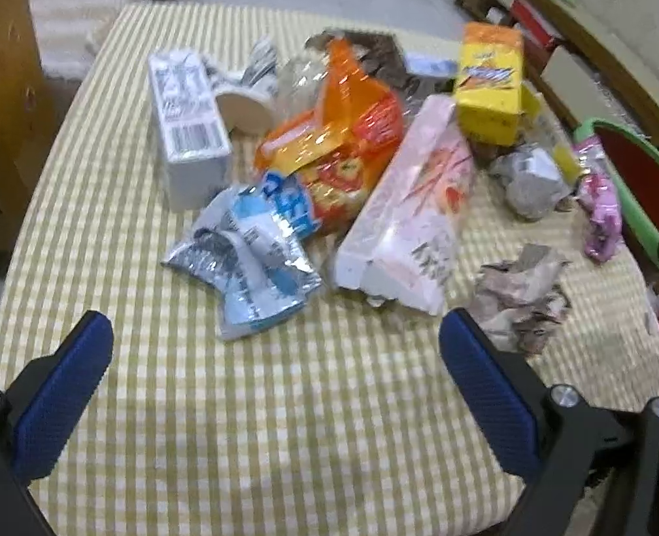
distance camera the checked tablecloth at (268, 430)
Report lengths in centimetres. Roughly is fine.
It's 19 cm away.
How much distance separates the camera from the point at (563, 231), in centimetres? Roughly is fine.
Close to 33 cm.
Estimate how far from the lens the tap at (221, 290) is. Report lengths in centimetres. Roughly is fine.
This image doesn't seem to have a tap in it.
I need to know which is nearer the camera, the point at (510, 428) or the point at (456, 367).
It's the point at (510, 428).
